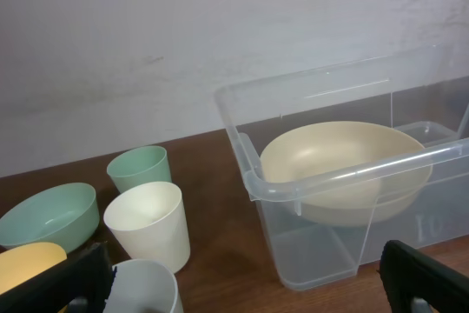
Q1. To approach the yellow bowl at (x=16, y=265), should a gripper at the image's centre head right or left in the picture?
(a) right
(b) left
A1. b

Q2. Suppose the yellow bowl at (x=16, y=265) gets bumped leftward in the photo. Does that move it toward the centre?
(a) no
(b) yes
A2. a

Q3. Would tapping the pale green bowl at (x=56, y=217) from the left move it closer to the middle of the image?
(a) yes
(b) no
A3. a

